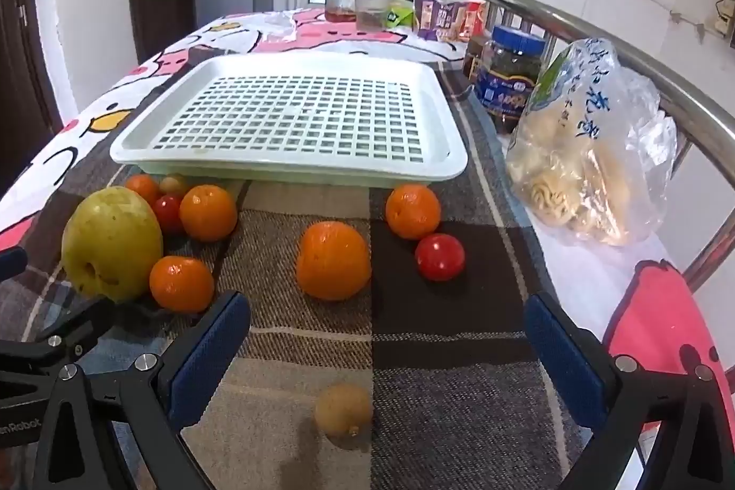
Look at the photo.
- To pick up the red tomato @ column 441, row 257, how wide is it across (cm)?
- 3.0 cm
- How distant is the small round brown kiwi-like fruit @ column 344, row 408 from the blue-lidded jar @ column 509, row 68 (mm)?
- About 343 mm, straight-line.
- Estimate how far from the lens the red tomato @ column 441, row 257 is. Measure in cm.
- About 19.0 cm from the camera.
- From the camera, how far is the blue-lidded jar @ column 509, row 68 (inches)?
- The blue-lidded jar @ column 509, row 68 sits about 12.5 in away.
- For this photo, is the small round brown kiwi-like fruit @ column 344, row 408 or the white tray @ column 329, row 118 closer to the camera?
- The closer one is the small round brown kiwi-like fruit.
